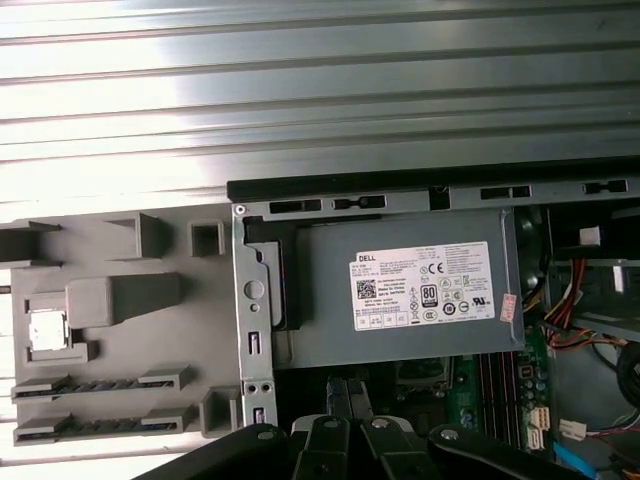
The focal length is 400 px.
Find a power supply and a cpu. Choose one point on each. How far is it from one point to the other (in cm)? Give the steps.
Power supply: at (400, 300), depth ≈ 21.6 cm
Cpu: at (47, 331), depth ≈ 35.0 cm
Offset across the image ≈ 29.2 cm
Depth offset = 35.0 - 21.6 = 13.4 cm
Total distance = √(offset across the image² + depth offset²) = √(29.2² + 13.4²) = 32.1 cm
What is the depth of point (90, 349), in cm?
35.6
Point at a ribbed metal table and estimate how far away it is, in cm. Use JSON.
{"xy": [299, 99], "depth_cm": 38.1}
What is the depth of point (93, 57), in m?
0.380
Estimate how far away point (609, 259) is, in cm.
29.5
